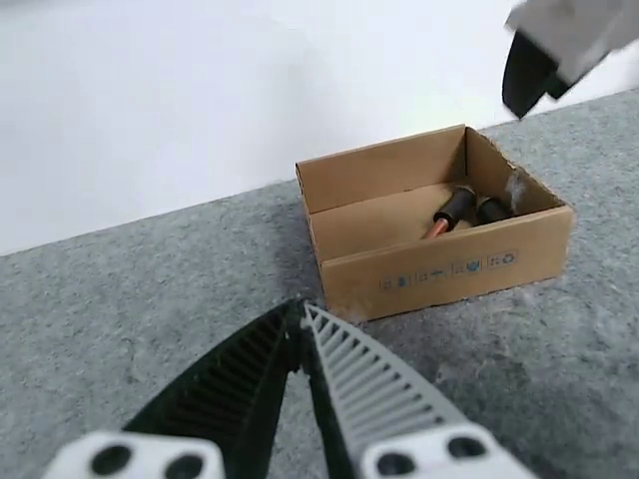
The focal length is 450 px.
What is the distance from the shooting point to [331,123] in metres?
0.456

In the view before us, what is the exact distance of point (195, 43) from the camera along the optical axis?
396mm

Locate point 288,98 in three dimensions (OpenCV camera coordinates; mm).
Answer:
(-32, -137, 435)

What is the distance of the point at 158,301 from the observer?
0.345 m

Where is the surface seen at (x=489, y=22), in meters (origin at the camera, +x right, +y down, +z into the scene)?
(0.162, -0.209, 0.434)

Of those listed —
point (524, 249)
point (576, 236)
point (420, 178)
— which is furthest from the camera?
point (420, 178)

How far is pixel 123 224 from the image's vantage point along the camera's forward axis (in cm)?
46.1

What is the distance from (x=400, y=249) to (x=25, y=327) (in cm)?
29.6

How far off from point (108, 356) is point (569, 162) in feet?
1.320

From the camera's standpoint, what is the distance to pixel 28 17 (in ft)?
1.190

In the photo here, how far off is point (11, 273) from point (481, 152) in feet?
1.425

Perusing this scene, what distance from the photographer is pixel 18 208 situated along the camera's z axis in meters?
0.438

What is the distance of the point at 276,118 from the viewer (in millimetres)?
443

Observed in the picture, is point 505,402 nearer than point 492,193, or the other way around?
point 505,402

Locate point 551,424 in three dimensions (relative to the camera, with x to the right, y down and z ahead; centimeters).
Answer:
(10.8, 8.7, 21.3)

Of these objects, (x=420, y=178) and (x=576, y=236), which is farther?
(x=420, y=178)

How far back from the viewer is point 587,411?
8.43 inches

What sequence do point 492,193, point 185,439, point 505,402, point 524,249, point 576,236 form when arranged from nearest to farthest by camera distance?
point 185,439
point 505,402
point 524,249
point 576,236
point 492,193

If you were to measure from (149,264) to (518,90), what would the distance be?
31.4 cm

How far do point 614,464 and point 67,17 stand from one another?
1.539 feet

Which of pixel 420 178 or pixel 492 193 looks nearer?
pixel 492 193

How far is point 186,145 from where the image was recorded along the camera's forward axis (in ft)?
1.442

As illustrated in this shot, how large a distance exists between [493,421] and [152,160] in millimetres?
372
